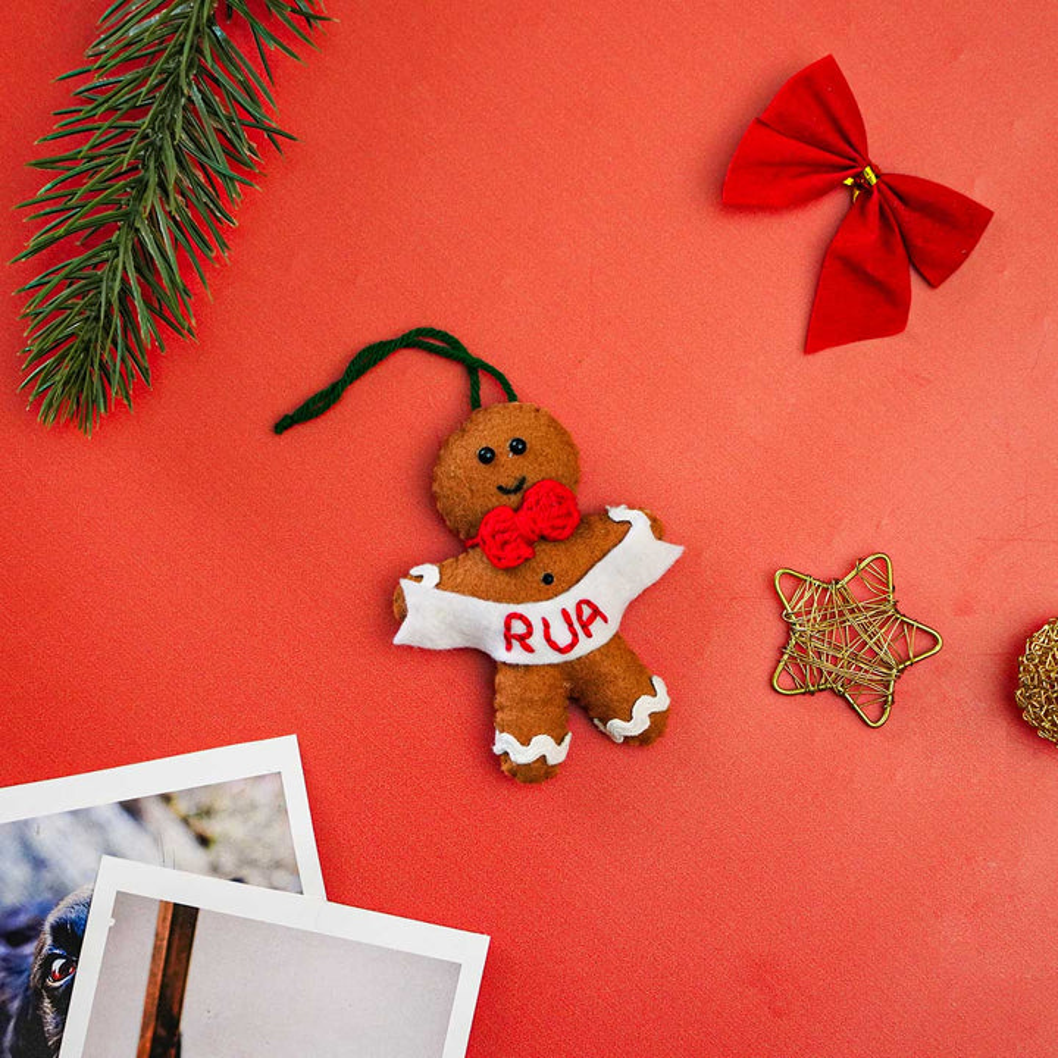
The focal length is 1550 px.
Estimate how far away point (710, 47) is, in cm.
46.5
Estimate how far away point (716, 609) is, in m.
0.463
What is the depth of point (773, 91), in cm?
46.6
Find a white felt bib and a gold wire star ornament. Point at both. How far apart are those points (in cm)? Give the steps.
White felt bib: pixel (541, 619), depth ≈ 43.3 cm
Gold wire star ornament: pixel (848, 638), depth ≈ 46.2 cm
Gap across the image ≈ 9.2 cm
Depth gap = 46.2 - 43.3 = 2.9 cm
Total distance = sqrt(gap across the image^2 + depth gap^2) = sqrt(9.2^2 + 2.9^2) = 9.6 cm
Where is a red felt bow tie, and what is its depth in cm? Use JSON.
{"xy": [876, 212], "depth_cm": 46.0}
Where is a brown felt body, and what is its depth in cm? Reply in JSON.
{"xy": [535, 576], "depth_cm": 43.2}
